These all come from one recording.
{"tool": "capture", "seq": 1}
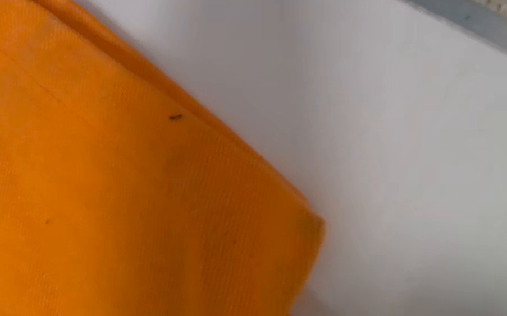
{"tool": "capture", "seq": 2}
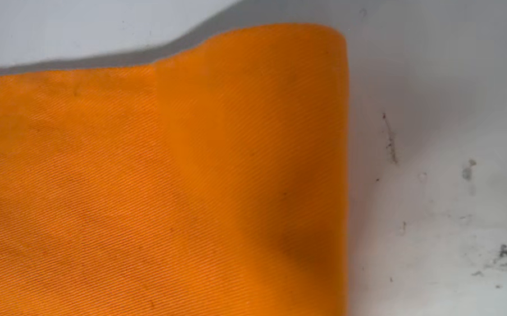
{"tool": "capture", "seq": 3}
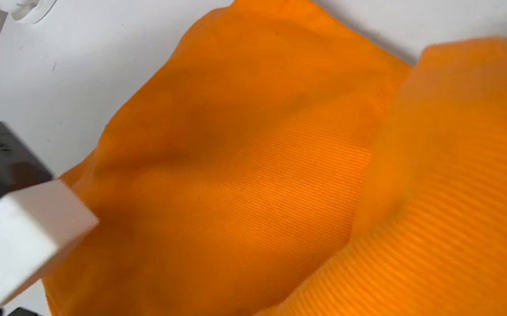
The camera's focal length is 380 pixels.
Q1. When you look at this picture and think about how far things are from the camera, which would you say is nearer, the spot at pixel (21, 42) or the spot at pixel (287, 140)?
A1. The spot at pixel (287, 140).

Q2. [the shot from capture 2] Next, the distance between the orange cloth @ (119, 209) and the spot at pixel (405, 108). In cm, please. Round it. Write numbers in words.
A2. Fourteen centimetres.

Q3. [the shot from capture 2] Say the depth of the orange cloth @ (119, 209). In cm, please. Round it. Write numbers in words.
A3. Nineteen centimetres.

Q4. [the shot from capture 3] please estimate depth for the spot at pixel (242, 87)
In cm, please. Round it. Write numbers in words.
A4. Twenty-three centimetres.

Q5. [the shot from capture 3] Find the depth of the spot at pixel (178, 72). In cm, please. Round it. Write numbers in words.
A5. Twenty-six centimetres.

